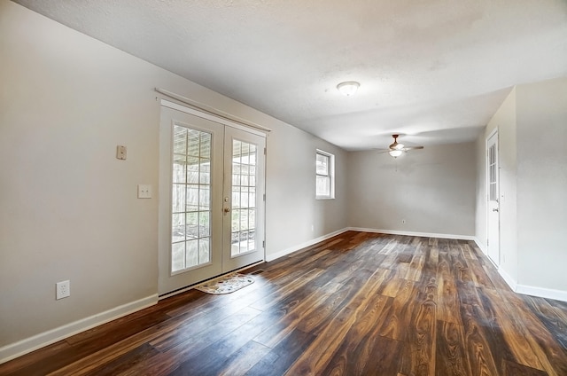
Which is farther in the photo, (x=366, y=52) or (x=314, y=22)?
(x=366, y=52)

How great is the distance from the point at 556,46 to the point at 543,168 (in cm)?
133

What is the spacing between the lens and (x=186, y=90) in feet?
9.71

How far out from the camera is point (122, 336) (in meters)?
2.04

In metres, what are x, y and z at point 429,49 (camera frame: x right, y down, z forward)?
(1.30, -1.24, 2.29)

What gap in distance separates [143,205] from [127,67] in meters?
1.31

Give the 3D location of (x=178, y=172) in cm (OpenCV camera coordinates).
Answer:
(-118, -17, 290)

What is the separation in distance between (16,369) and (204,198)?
2.00 m

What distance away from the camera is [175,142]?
9.43 ft

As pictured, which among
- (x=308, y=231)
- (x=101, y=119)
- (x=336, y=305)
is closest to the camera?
(x=101, y=119)

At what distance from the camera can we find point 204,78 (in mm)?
2928

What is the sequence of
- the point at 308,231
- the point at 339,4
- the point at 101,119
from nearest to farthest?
the point at 339,4 → the point at 101,119 → the point at 308,231

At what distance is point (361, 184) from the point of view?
773 cm

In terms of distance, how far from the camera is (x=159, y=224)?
2.70 metres

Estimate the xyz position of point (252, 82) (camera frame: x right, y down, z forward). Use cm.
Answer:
(-36, -124, 303)

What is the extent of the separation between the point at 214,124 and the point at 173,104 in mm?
595

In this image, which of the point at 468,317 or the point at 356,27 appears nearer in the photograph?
the point at 356,27

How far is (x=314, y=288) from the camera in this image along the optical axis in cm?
311

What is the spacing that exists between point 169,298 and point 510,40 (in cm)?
400

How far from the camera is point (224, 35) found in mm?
2117

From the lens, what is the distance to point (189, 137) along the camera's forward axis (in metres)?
3.00

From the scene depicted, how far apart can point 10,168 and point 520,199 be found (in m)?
4.81

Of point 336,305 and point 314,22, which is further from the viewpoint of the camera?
point 336,305
